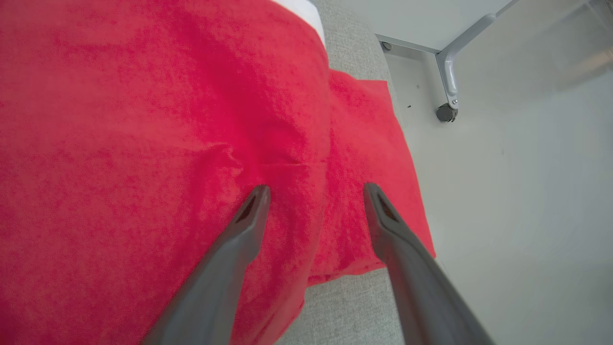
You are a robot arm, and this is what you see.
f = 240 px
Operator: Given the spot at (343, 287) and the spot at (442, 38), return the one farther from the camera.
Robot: spot at (442, 38)
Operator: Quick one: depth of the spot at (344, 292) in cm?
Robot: 15.1
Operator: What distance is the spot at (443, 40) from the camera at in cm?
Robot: 66.8
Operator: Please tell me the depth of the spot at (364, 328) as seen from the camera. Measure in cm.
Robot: 15.1
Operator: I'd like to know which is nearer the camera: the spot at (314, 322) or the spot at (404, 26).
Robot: spot at (314, 322)
